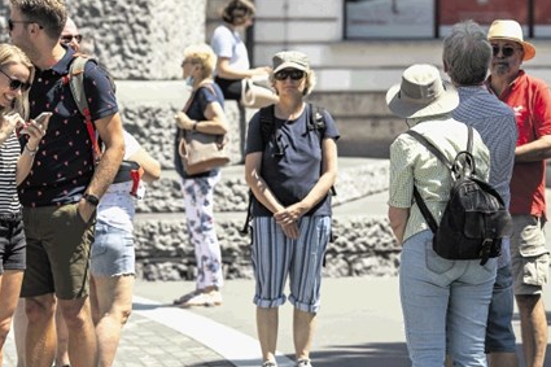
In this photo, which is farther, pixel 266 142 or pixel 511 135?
pixel 266 142

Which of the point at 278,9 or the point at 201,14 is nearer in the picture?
the point at 201,14

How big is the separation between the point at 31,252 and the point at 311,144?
371 centimetres

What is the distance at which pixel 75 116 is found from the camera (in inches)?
643

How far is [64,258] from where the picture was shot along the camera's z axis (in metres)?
16.2

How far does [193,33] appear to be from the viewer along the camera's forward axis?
31.9m

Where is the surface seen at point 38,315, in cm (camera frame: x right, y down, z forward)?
(-102, 57, 1656)

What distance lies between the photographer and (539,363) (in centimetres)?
1818

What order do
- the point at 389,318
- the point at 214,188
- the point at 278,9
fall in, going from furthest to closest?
1. the point at 278,9
2. the point at 214,188
3. the point at 389,318

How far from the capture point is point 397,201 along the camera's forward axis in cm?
1522

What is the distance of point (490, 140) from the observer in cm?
1599

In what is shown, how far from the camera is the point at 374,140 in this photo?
56307mm

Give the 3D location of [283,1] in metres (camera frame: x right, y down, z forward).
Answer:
(0.12, -2.72, 57.84)

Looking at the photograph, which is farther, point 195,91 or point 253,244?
point 195,91

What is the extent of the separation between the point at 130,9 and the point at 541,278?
1201 centimetres

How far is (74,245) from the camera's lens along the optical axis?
53.3ft

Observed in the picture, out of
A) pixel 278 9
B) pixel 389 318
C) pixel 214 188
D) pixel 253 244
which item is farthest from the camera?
pixel 278 9

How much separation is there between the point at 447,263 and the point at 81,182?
1918mm

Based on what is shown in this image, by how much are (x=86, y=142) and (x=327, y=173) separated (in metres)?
3.76

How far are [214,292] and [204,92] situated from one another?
52.7 inches

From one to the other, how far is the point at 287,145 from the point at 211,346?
247 centimetres

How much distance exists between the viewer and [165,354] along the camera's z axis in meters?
21.5

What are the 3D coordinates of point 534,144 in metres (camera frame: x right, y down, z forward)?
(1.20, -0.18, 17.77)
